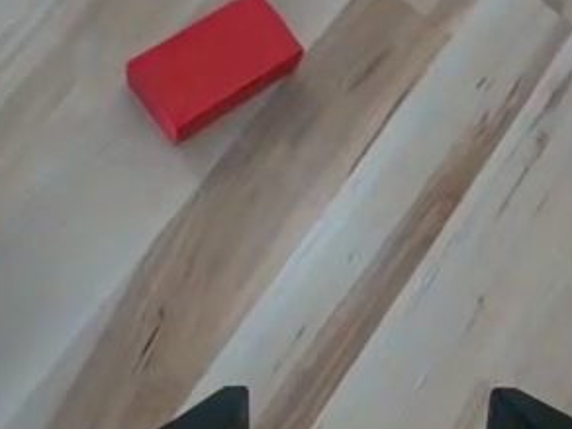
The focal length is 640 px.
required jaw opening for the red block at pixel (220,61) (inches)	1.3
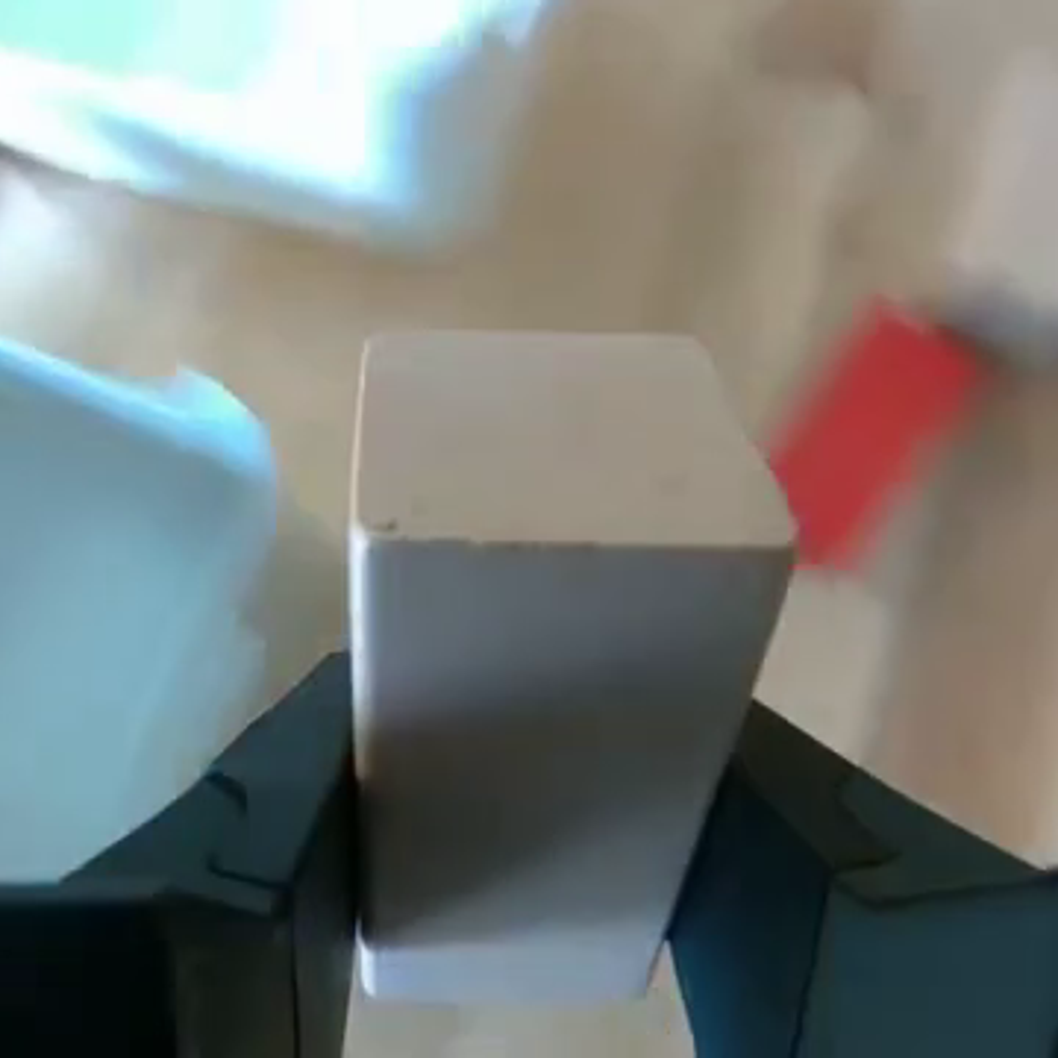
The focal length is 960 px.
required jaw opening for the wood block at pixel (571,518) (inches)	1.1
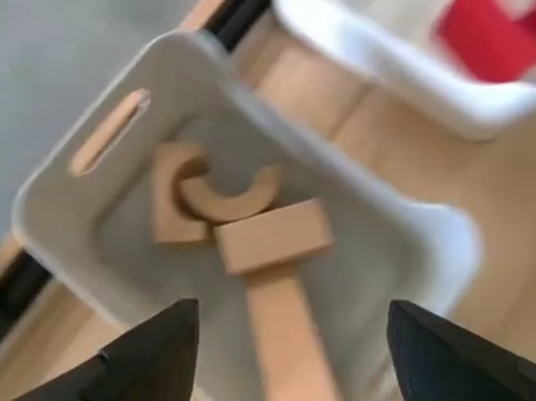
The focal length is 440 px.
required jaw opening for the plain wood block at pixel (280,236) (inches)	1.2
